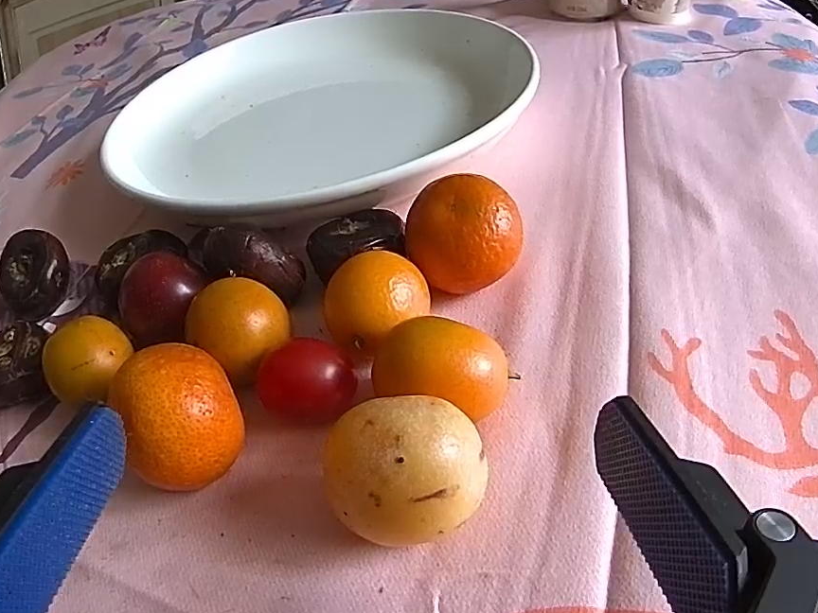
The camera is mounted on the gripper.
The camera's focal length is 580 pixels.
- Given that the pink deer-print cloth @ (761, 250) won't move, must the cherry tomato @ (303, 382) go left or right to reach it?
- right
- Which way across the photo must the pale yellow fruit @ (403, 464) be dragged so that it reaches the pink deer-print cloth @ (761, 250)? Answer right or left.
- right
- For a robot that picked up the pink deer-print cloth @ (761, 250), which way would it carry it to reach the white plate @ (309, 117), left or right in the frame?
- left
- Quick check: is the cherry tomato @ (303, 382) less than 0.06 m wide?
- yes
- If the white plate @ (309, 117) stays put, does the pink deer-print cloth @ (761, 250) need a nudge closer to the camera or farther from the camera to meet it?
- farther
